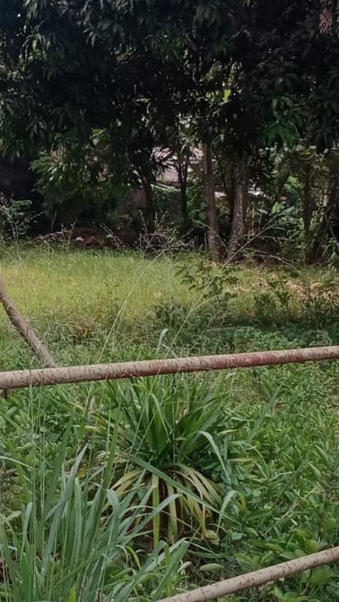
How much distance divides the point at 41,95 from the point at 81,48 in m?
0.70

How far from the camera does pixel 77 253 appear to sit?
545 inches

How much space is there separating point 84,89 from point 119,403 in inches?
204

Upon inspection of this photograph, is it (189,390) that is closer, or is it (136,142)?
(189,390)

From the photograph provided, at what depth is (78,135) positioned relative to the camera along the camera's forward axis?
8.36 metres

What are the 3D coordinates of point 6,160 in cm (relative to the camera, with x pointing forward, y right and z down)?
(2012, -318, -274)

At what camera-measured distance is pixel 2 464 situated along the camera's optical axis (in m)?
3.21

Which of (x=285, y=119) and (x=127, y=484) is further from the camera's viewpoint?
(x=285, y=119)

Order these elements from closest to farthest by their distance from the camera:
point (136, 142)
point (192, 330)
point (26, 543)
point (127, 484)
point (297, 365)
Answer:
point (26, 543), point (127, 484), point (297, 365), point (192, 330), point (136, 142)

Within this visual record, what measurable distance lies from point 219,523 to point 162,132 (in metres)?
6.16

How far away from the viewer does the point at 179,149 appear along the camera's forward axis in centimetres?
947

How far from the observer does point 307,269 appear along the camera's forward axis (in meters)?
10.2

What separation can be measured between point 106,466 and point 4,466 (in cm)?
95

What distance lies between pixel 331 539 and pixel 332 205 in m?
9.87

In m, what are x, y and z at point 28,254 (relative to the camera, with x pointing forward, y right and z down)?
(13.55, -1.83, -0.60)

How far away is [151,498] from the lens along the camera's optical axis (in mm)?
3468

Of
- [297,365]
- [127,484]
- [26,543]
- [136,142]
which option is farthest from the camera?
[136,142]

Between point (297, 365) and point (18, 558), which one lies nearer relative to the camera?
point (18, 558)

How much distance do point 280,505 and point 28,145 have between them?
18.9ft

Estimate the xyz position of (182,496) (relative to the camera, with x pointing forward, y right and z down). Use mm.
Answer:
(3361, 38, 615)

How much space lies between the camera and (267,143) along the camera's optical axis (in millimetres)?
7420

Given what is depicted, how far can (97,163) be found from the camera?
926cm

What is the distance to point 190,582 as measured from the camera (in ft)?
10.7
